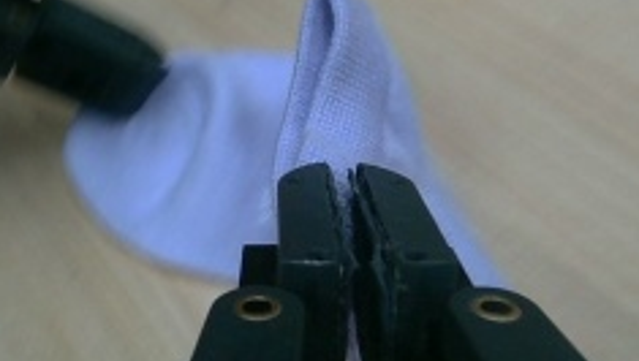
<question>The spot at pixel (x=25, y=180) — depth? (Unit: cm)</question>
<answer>18.4</answer>
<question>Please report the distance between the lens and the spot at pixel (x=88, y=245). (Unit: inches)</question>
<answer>6.7</answer>
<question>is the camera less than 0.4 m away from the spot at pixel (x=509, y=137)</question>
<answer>Yes.</answer>
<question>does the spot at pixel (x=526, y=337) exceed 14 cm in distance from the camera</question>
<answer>No.</answer>
